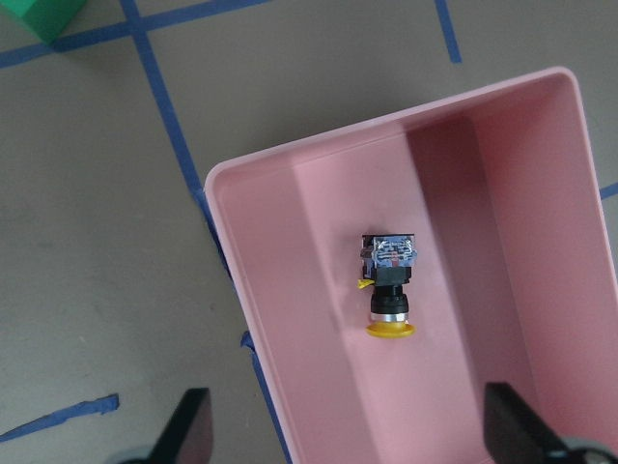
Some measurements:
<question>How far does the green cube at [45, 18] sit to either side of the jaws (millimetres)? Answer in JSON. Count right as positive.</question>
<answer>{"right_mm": -175}</answer>
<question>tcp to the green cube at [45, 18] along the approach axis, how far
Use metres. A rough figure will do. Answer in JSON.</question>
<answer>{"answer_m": 0.13}</answer>
